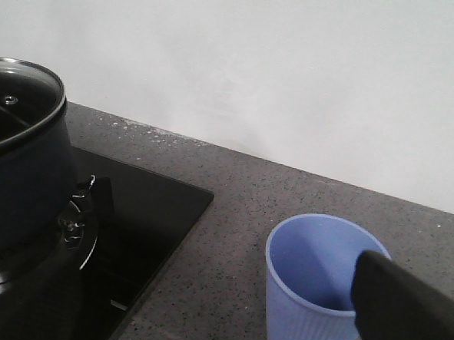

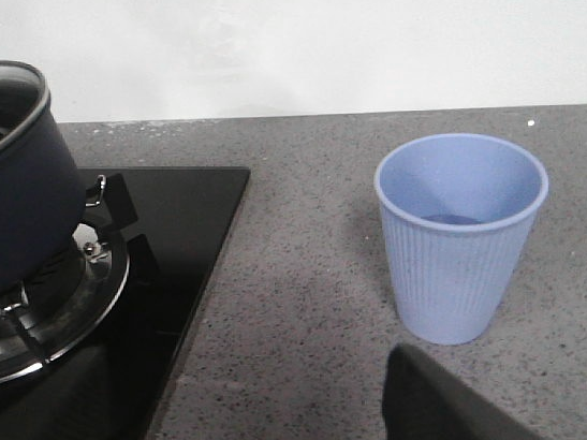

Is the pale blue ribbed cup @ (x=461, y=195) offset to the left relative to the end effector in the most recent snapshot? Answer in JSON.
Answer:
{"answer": false}
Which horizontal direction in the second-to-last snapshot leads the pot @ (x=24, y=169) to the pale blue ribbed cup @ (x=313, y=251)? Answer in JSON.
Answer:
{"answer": "right"}
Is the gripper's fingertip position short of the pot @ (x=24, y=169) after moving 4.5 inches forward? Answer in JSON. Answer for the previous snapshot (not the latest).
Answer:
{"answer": true}
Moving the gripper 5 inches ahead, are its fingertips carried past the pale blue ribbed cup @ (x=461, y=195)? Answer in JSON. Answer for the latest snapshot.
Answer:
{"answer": false}
